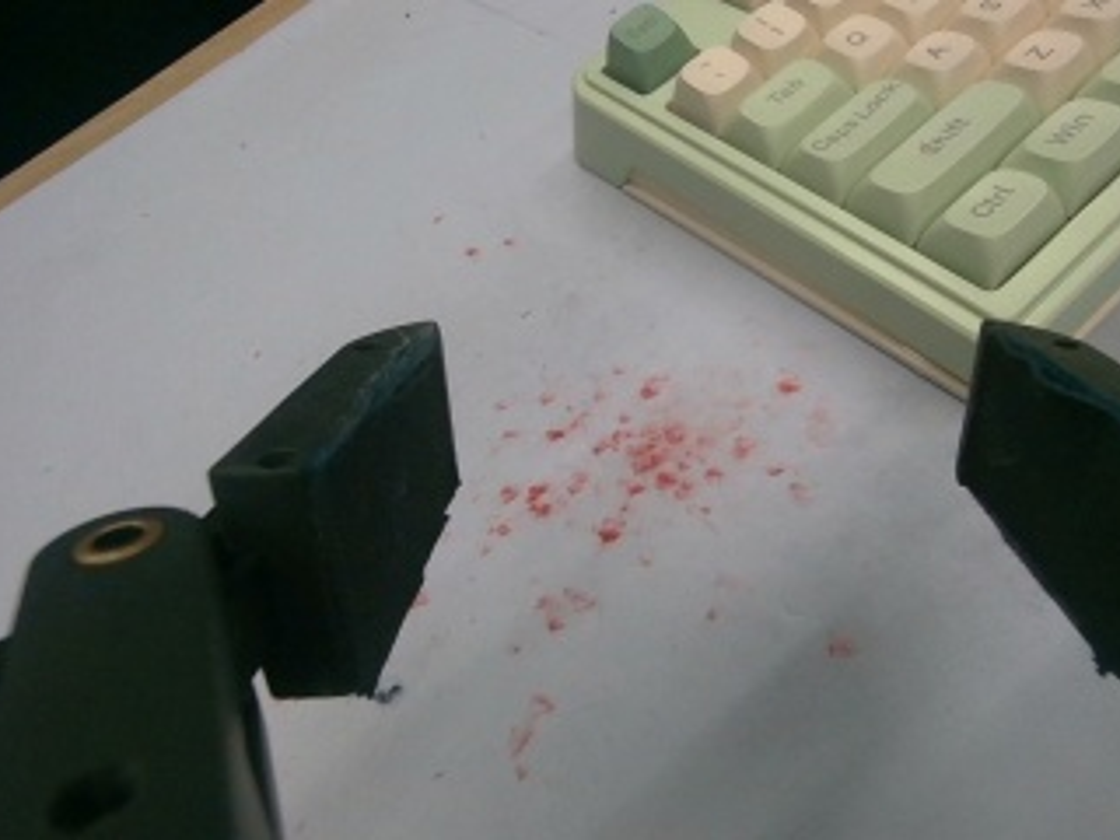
The Ctrl key located at (x=995, y=225) measures 2.3 cm across.
Along the camera's viewing axis, the Ctrl key located at (x=995, y=225) is 13.9 cm out.
